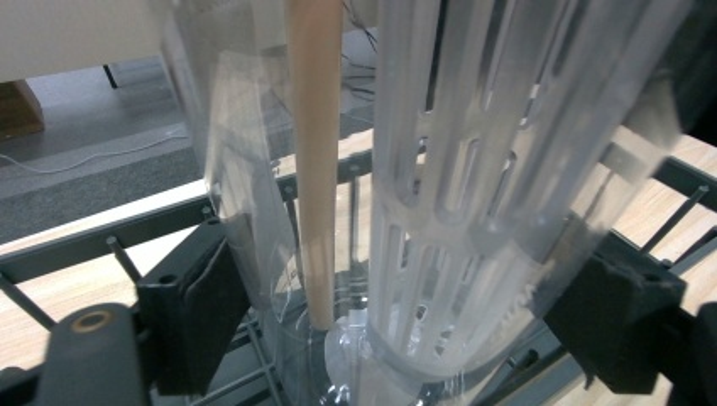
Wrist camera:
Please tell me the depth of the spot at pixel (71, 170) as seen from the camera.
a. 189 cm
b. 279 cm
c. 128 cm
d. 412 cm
c.

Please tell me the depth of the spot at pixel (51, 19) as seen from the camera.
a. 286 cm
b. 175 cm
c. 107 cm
c.

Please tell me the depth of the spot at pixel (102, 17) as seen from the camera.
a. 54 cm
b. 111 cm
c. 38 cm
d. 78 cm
b.

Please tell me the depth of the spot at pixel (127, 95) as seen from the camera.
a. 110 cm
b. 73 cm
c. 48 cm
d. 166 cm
d.

